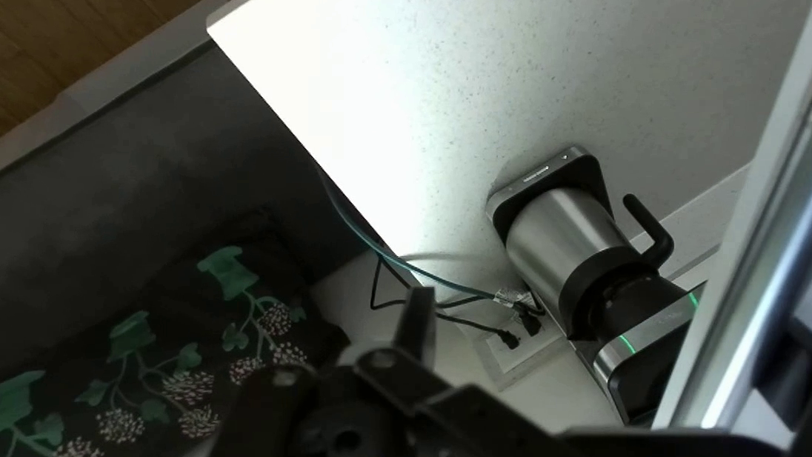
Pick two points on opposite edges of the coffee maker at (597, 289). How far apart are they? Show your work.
Actual span ≈ 18.2 cm
Endpoints: (554, 320), (671, 237)
Span in pixels = √((671 − 554)² + (320 − 237)²) = 143 px
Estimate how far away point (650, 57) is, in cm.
73.1
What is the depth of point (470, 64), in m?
0.638
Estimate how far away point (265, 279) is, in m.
1.028
